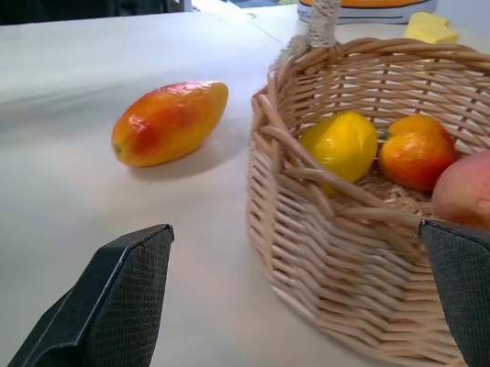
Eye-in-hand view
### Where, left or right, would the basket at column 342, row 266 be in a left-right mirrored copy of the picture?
left

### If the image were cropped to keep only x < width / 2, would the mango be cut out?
no

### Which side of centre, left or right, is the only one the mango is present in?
left

